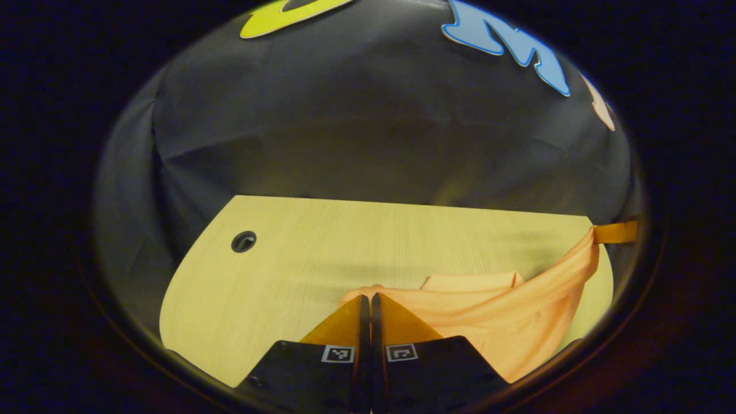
The surface at (312,285) and the surface at (391,231) are 18.0 centimeters apart.
As far as I can tell, the surface at (322,283) is 25.8 centimeters from the camera.
Straight-line distance, the surface at (273,280) to the surface at (318,280): 8.4 centimeters.
Of the surface at (391,231) and the surface at (318,280), the one sitting further away is the surface at (391,231).
Of the surface at (449,98) and the surface at (273,280), nearest the camera position is the surface at (449,98).
Between the surface at (449,98) and the surface at (322,283), the distance is 38.7 centimeters.
Seen from the camera, the surface at (312,285) lies at a depth of 25.3 centimeters.
